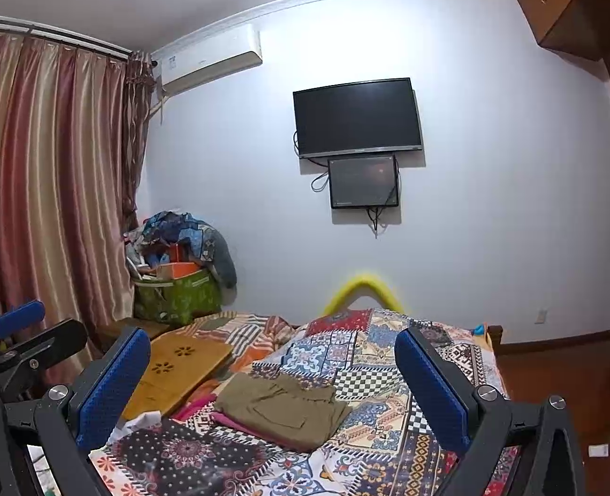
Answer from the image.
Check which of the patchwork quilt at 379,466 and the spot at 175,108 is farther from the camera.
the spot at 175,108
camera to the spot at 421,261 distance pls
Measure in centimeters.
about 163.6 centimeters
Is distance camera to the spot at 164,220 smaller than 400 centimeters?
yes
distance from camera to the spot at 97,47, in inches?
about 55.6 inches
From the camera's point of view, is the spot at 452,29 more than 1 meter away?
yes
